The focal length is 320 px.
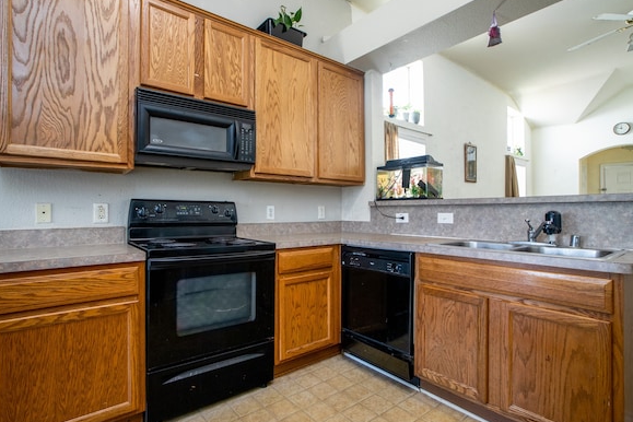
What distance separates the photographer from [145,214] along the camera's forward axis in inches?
78.1

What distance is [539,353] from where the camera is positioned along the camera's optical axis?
1.49 m

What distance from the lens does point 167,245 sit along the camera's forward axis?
178cm

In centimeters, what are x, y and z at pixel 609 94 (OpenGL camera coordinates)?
(551, 219, -623)

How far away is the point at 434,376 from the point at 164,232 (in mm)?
1850

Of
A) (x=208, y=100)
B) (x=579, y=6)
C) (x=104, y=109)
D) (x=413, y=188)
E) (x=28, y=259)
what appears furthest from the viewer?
(x=579, y=6)

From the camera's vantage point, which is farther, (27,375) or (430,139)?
(430,139)

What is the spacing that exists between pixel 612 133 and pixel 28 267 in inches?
345

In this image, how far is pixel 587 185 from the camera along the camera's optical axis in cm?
737

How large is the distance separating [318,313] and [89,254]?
1.45m

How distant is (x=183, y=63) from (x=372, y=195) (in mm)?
1802

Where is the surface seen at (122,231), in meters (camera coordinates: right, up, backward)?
(-1.20, -0.12, -1.98)

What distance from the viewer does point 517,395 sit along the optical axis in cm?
157

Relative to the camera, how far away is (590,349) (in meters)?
1.36

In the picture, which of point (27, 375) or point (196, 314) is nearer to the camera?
point (27, 375)

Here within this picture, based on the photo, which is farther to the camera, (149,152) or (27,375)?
(149,152)

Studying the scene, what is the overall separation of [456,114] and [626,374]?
4374mm

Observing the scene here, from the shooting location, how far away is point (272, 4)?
8.95 feet

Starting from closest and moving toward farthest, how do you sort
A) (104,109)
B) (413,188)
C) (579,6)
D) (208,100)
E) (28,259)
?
(28,259), (104,109), (208,100), (413,188), (579,6)

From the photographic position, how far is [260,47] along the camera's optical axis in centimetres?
225

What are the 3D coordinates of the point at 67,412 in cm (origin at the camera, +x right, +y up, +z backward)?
(-109, -88, -141)

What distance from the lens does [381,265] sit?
7.08 ft

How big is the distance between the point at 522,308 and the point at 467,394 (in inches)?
22.7
